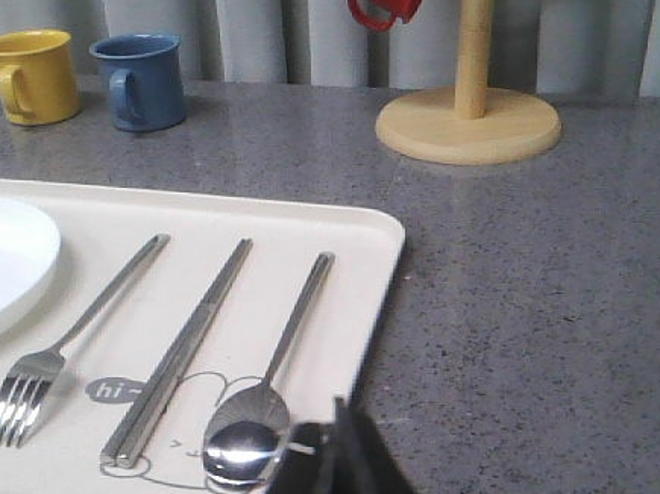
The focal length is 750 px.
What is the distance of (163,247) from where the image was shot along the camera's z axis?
0.469m

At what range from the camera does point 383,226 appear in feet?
1.532

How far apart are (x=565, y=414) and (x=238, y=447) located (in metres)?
0.144

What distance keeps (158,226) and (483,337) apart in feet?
0.758

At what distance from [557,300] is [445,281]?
62 millimetres

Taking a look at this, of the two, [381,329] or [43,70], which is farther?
[43,70]

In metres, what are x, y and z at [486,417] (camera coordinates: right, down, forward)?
(0.069, 0.076, 0.330)

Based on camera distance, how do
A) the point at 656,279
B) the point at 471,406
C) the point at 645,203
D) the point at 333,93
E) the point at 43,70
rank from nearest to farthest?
the point at 471,406 < the point at 656,279 < the point at 645,203 < the point at 43,70 < the point at 333,93

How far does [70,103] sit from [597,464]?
562 mm

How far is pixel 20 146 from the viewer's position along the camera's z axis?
24.80 inches

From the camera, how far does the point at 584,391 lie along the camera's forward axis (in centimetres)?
34.2

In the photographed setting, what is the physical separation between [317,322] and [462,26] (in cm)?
30.7

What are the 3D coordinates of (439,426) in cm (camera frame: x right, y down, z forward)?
(4.8, 7.9, 32.6)

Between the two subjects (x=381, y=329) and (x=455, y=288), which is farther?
(x=455, y=288)

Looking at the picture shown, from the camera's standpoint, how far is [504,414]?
33.1 centimetres

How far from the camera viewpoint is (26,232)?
472mm

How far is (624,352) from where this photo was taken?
0.365m

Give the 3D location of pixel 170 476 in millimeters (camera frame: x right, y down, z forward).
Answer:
(-66, 96, 308)

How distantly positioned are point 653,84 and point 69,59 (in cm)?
52.0

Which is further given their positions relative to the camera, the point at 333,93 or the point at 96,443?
the point at 333,93

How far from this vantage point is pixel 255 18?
2.397ft

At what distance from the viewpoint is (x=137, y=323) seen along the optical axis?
0.402 m

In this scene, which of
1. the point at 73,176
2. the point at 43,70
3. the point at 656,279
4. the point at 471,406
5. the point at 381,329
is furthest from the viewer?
the point at 43,70
